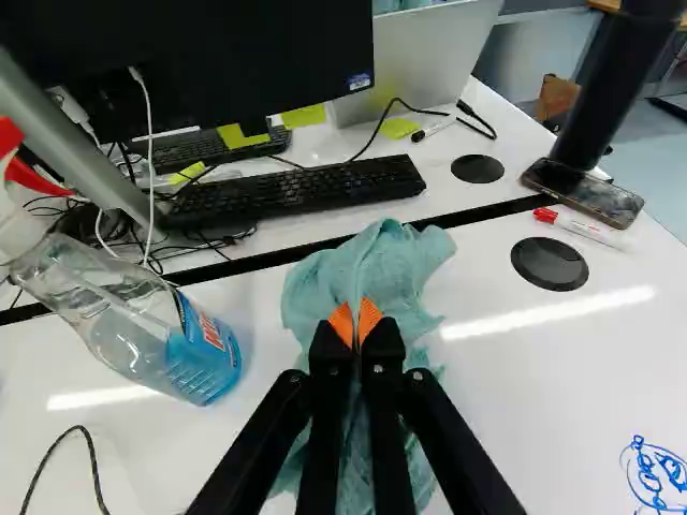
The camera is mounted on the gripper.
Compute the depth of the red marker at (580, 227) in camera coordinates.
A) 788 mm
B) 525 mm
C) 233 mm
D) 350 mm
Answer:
D
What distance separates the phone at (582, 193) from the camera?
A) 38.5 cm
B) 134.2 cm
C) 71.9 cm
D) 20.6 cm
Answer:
A
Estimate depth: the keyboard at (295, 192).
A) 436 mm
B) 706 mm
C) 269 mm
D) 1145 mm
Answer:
A
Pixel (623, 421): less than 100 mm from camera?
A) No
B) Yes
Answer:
A
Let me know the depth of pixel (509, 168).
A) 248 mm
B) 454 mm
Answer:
B
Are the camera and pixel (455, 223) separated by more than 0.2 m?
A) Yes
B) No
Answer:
A
